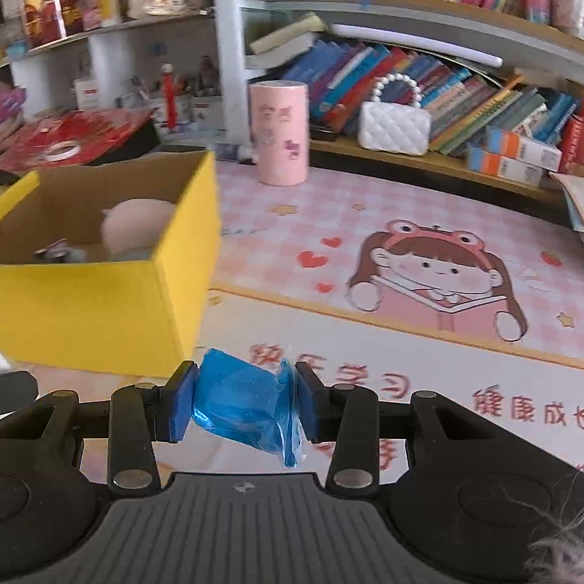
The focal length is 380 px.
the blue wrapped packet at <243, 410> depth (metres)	0.13
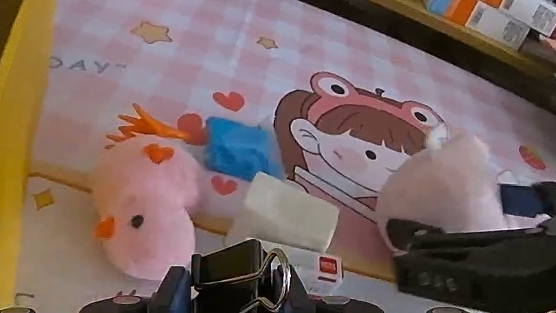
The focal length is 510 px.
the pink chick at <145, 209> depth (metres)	0.24
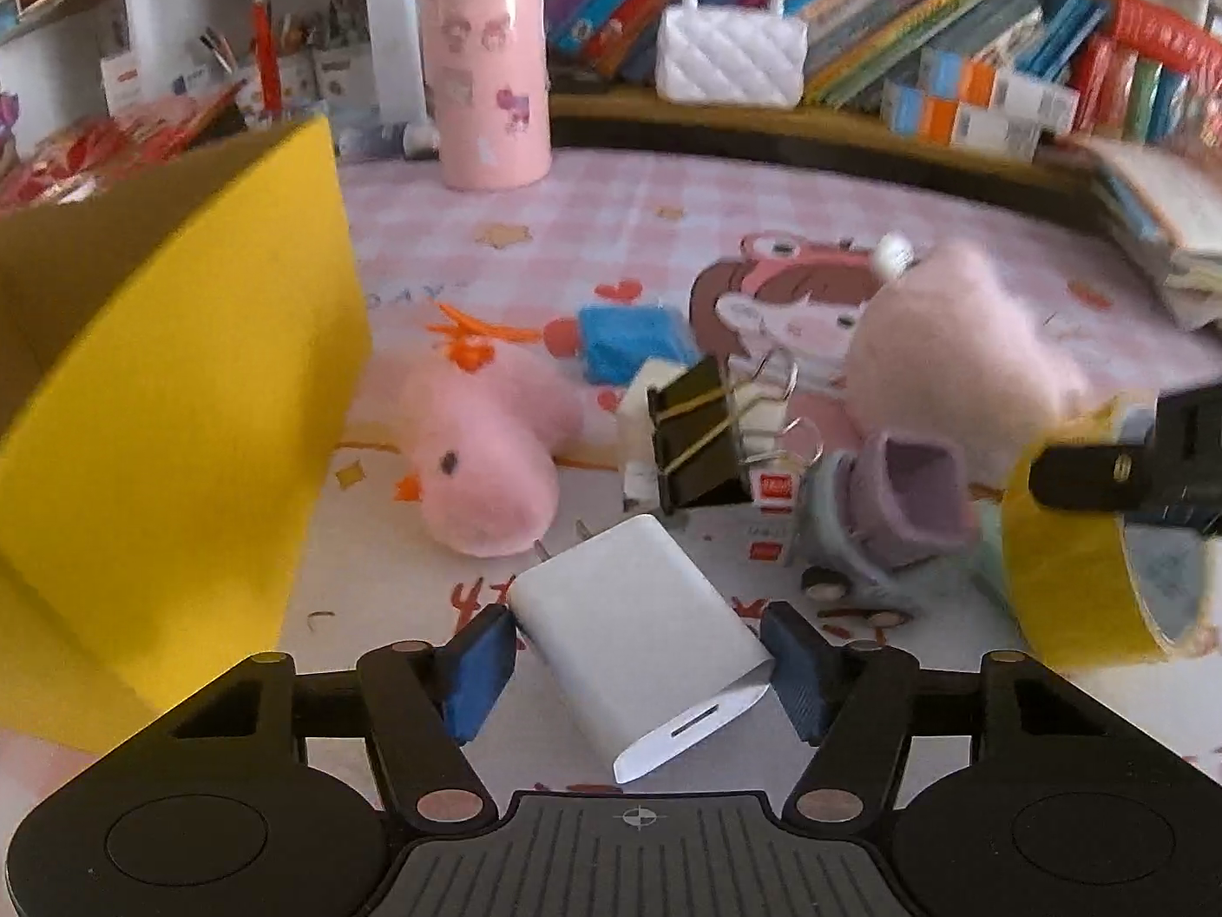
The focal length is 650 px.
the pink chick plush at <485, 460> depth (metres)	0.19
